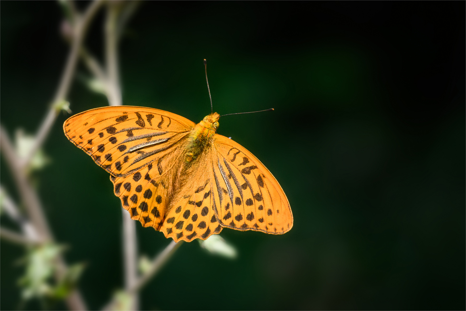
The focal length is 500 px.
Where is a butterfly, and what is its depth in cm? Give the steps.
Pixel: (181, 173)
Endpoints: (67, 121), (292, 223)
Size in the image = sqrt((292 - 67)**2 + (223 - 121)**2) = 247 px
Actual size ~ 6.6 cm
Distance = focal length * actual size / size in the image = 500 * 6.6 / 247 = 13.4 cm
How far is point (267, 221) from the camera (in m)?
0.128
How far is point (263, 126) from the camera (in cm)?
19.9
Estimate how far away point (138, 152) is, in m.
0.136
